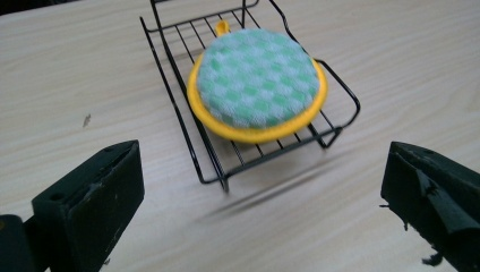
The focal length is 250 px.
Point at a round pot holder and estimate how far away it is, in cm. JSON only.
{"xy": [257, 87], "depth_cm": 19.8}
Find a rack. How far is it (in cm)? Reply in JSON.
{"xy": [187, 36], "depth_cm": 32.0}
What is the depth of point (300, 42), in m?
0.320
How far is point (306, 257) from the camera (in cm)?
19.7
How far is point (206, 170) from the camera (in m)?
0.231
